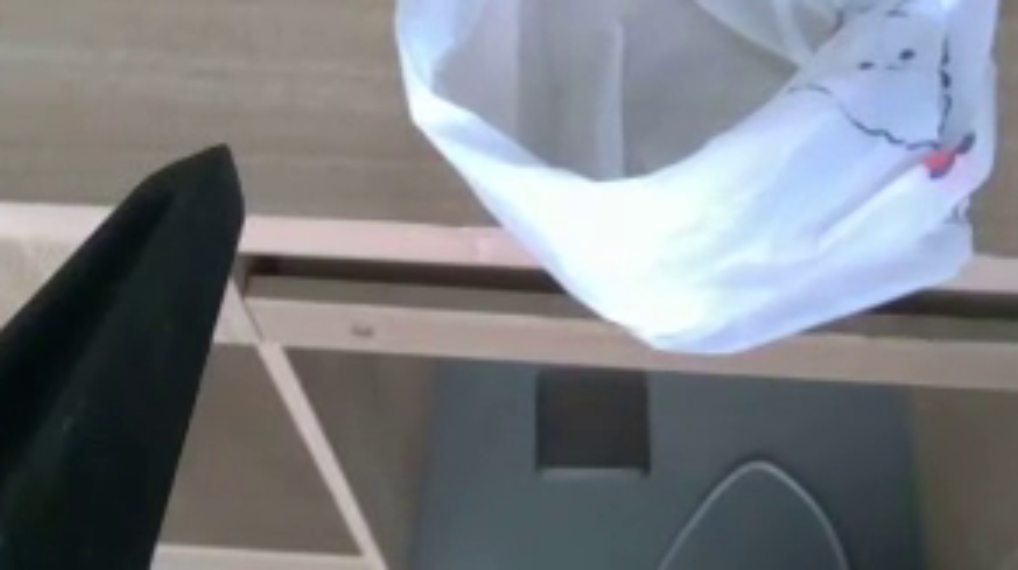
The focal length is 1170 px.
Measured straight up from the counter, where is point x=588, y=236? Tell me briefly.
It's 0.083 m up.
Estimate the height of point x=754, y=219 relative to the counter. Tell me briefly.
Its height is 0.071 m.
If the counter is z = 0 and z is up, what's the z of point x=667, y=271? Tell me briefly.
Its height is 0.068 m.
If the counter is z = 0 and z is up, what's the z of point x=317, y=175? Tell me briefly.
Its height is 0.000 m.
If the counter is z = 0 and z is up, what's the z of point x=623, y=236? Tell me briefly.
It's 0.083 m up.
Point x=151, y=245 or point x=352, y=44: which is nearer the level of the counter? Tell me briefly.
It's point x=352, y=44.
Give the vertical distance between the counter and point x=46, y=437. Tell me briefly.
Its height is 0.312 m.
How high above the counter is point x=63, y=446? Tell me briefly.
Its height is 0.312 m.
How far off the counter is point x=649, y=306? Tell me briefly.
It's 0.056 m up.
